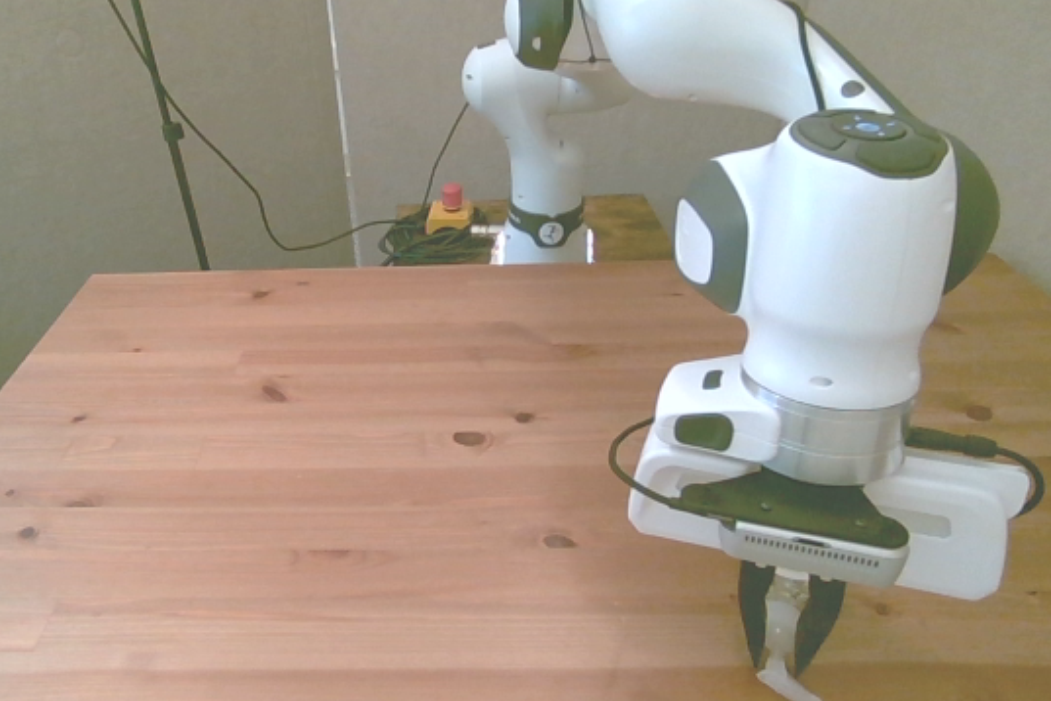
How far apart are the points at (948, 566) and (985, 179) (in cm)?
21.5
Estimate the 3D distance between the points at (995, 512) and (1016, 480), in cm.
2.1
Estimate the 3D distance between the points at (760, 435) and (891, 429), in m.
0.061
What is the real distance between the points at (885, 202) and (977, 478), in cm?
16.8
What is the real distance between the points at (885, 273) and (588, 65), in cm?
48.2
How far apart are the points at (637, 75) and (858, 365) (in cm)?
32.1
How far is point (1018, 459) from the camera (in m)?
0.395
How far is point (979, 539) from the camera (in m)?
0.403
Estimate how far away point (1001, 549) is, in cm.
40.1
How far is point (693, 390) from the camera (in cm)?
44.1
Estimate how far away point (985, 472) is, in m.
0.403
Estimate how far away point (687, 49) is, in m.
0.569
